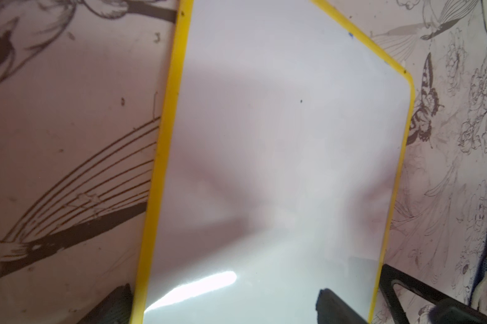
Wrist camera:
To point the jaws dead-on at the whiteboard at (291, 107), how much should they move horizontally and vertically in the end effector's frame?
[a] left by 3.9 centimetres, then up by 6.9 centimetres [b] left by 3.9 centimetres, then down by 6.9 centimetres [c] right by 3.9 centimetres, then down by 6.9 centimetres [d] right by 3.9 centimetres, then up by 6.9 centimetres
Answer:
[d] right by 3.9 centimetres, then up by 6.9 centimetres
what's the forward distance to the whiteboard from the fingertips along the gripper's axis
[a] 4.2 centimetres [b] 6.7 centimetres [c] 10.6 centimetres [d] 16.9 centimetres
Answer:
[b] 6.7 centimetres
